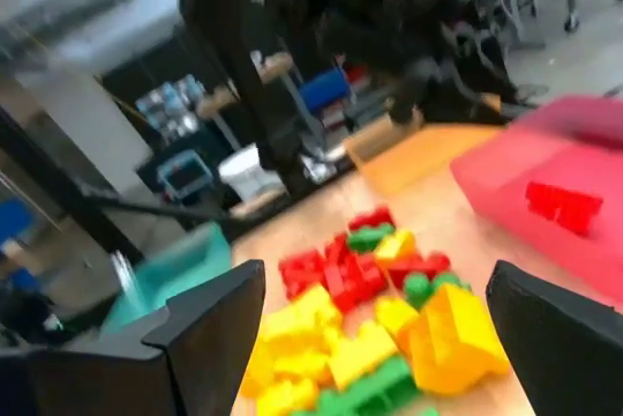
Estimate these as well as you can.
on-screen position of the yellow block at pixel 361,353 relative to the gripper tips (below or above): Below.
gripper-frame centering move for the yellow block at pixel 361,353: Right: 5 mm and down: 187 mm.
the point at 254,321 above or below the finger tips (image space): Below.
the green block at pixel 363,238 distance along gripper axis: 354 mm.
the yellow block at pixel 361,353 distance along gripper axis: 179 mm.
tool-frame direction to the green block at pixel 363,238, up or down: Down.
